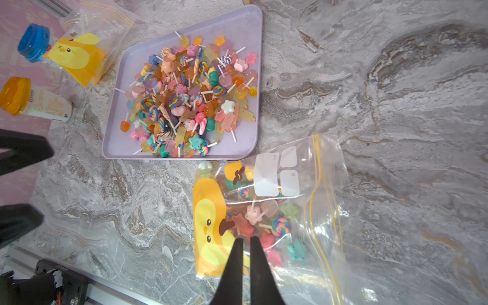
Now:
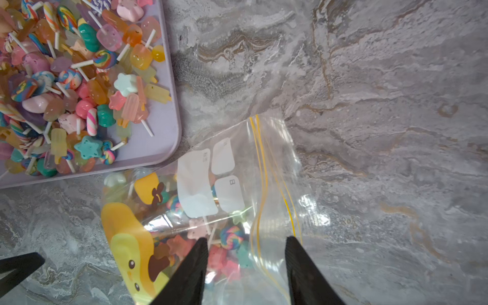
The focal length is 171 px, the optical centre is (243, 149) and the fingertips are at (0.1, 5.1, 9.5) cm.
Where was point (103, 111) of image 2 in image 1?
[210, 120]
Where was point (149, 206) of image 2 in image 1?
[231, 182]
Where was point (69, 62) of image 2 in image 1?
[198, 91]
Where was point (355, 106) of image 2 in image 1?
[399, 143]
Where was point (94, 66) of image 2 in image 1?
[212, 94]
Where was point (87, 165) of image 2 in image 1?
[189, 153]
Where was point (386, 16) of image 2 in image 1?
[428, 81]
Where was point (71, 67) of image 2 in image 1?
[198, 93]
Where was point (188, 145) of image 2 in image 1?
[259, 152]
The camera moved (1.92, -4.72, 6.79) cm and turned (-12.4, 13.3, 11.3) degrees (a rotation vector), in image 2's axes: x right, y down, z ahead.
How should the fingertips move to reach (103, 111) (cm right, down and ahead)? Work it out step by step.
Same point in image 1: (210, 120)
Lens distortion: small
Corrected for the turn = (210, 120) rotated by (12.4, -13.3, -11.3) degrees = (153, 88)
Shift in x = 153 − 103 = 50 px
Pixels from centre = 153 − 243 = -90 px
Depth = (focal length × move right − pixels from centre × move ahead) / shift = (171 × 1.92 − (-90) × 6.79) / 50 = (328.32 − (-611.1)) / 50 = 939.42 / 50 = 18.8 cm
Right of the camera ≈ -15.5 cm
Down from the camera ≈ -3.9 cm
From the fingertips = (right, down, depth) − fingertips = (-15.5, -3.9, 18.8) − (0.1, 5.1, 9.5) = (-15.6, -9.0, 9.3) cm
Between the fingers? no
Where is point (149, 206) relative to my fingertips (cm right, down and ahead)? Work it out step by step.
Same point in image 1: (231, 182)
Lens distortion: small
Corrected for the turn = (231, 182) rotated by (12.4, -13.3, -11.3) degrees = (194, 151)
Shift in y = 151 − 206 = -55 px
Pixels from centre = 151 − 149 = 2 px
Depth = (focal length × move down − pixels from centre × move ahead) / shift = (171 × (-4.72) − 2 × 6.79) / (-55) = (-807.12 − 13.58) / (-55) = -820.7 / (-55) = 14.9 cm
Right of the camera ≈ -8.2 cm
Down from the camera ≈ 4.6 cm
From the fingertips = (right, down, depth) − fingertips = (-8.2, 4.6, 14.9) − (0.1, 5.1, 9.5) = (-8.3, -0.5, 5.4) cm
Between the fingers? no
